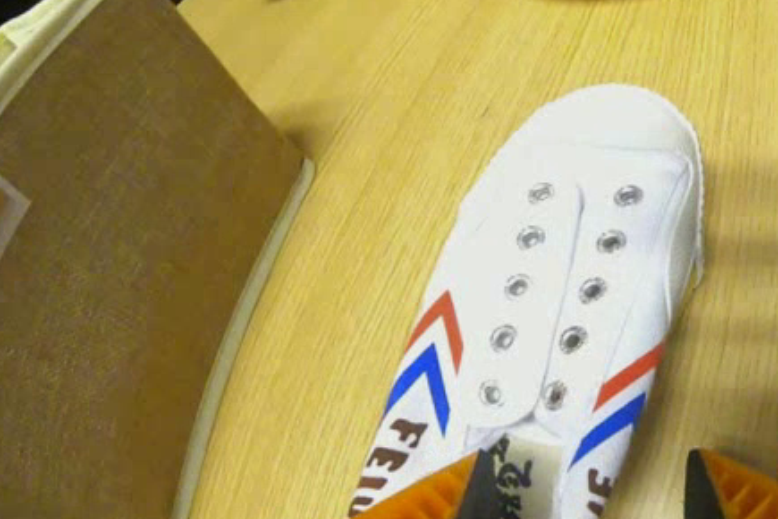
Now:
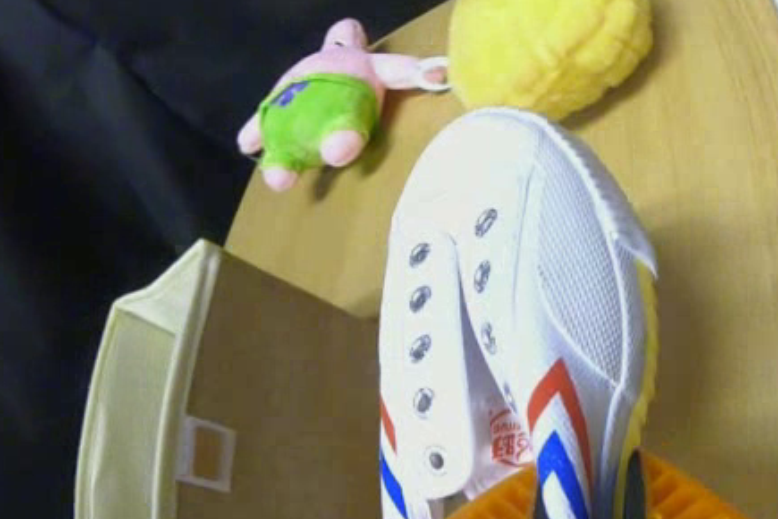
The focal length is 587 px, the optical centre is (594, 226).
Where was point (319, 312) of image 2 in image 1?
[221, 90]
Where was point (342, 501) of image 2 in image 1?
[135, 353]
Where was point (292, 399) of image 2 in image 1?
[120, 193]
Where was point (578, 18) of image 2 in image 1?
out of view
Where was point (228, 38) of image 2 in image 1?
out of view
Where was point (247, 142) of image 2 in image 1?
out of view
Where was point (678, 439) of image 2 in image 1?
hidden
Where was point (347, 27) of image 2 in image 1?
out of view
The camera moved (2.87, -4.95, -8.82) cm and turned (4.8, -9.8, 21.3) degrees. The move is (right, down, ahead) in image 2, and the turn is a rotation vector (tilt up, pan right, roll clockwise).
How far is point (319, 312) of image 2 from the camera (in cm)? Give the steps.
Match in image 1: (221, 90)
Lens distortion: too large to triangulate
Depth ≈ 33.0 cm
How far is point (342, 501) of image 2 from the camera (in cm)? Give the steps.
Match in image 1: (135, 353)
Lens distortion: too large to triangulate
Depth ≈ 28.3 cm
